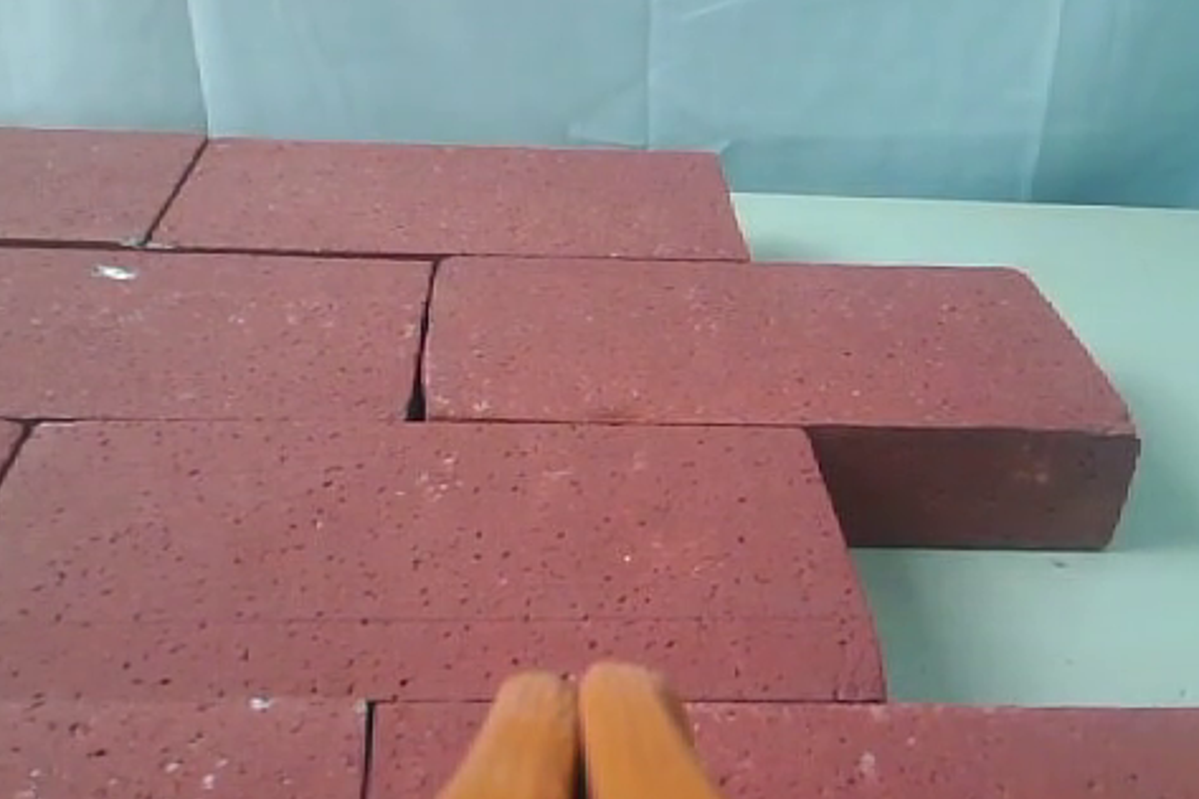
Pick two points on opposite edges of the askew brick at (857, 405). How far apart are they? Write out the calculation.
Physical span: about 23.2 cm
Endpoints: (426, 396), (1125, 411)
Span in pixels = sqrt((1125 - 426)^2 + (411 - 396)^2) = 699 px
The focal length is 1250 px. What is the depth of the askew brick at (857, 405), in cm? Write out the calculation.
Depth = focal length * physical span / span in pixels = 1250 * 23.2 / 699 = 41.5 cm
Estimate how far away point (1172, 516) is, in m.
0.45
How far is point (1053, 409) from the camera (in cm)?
41.5
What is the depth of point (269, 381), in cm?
41.3
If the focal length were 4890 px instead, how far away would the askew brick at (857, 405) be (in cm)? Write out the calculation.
Depth = focal length * physical span / span in pixels = 4890 * 23.2 / 699 = 162.3 cm
